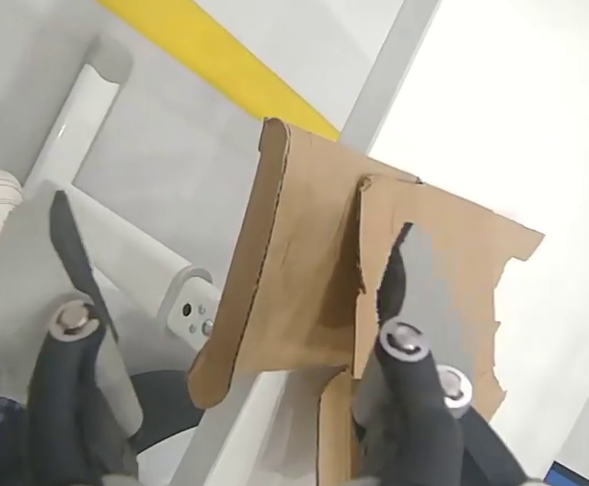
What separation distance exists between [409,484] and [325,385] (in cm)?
9.9

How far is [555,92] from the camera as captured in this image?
0.240m

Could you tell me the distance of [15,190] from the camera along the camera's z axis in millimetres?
385

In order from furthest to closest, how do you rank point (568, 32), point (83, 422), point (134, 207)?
point (134, 207) → point (568, 32) → point (83, 422)

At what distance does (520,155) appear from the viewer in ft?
0.774

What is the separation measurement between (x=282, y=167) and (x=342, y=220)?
0.028m

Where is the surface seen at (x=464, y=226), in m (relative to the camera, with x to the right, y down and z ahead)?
(0.069, -0.007, 0.187)

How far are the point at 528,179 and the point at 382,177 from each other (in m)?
0.158

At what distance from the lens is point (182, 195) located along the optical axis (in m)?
0.816

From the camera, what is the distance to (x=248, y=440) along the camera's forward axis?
0.154 m

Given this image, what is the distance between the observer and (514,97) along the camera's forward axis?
208 millimetres

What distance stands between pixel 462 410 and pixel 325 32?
0.981 meters

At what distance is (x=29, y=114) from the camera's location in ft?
1.946

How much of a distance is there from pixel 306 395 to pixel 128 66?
65.5cm

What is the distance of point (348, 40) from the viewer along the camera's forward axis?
100.1 centimetres

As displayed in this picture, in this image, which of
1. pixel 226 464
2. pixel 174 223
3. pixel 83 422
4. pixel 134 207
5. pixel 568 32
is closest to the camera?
pixel 83 422

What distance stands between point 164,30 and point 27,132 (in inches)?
10.89

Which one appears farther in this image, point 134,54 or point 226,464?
point 134,54

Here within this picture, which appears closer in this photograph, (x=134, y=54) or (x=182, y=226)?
(x=134, y=54)

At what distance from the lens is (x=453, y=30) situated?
15.9 cm

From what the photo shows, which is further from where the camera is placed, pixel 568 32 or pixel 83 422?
pixel 568 32

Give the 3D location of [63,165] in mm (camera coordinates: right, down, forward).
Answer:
(-340, -115, 613)

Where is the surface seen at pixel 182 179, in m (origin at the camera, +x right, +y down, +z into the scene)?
(-0.209, -0.118, 0.806)
